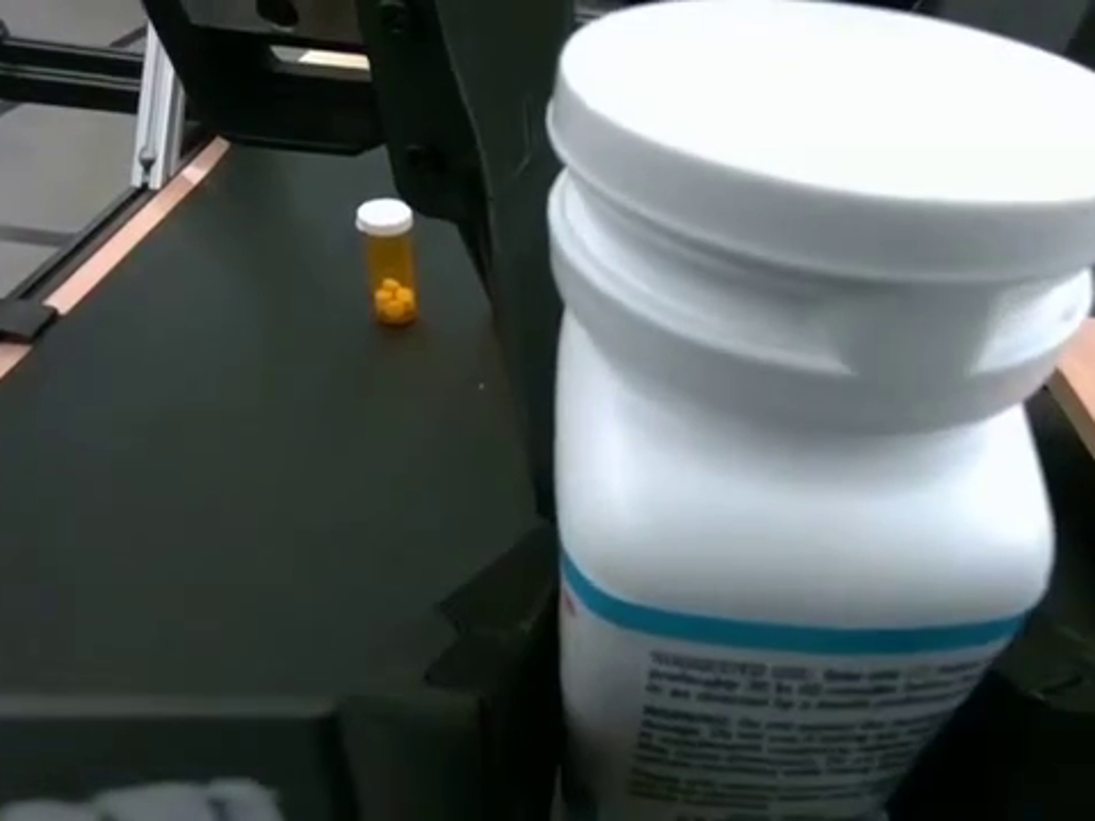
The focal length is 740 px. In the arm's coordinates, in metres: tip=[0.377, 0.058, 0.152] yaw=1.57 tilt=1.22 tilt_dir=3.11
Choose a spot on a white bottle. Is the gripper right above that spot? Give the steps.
White bottle: at (858, 179)
Where the gripper would land: below the image
Offset right in the image ≈ -0.005 m
Offset up in the image ≈ -0.032 m, after correcting for the viewing angle (in raw pixels, the point is above the landing spot)
Image right, in the arm's axes = (cos(yaw), sin(yaw)) = (cos(1.57), sin(1.57)) = (0.001, 1.000)
Image up, in the arm's axes = (-sin(yaw), cos(yaw)) = (-1.000, 0.001)
Move = offset right * image right + offset up * image up = -0.005 * (0.001, 1.000) + (-0.032) * (-1.000, 0.001) = (0.032, -0.005) m
Goal = tip + move = (0.377, 0.058) + (0.032, -0.005) = (0.409, 0.053) m
Distance to move = sqrt(0.032^2 + (-0.005)^2) = 0.032 m
Lined up (within 0.02 m)? 0.032 >= 0.02, so no
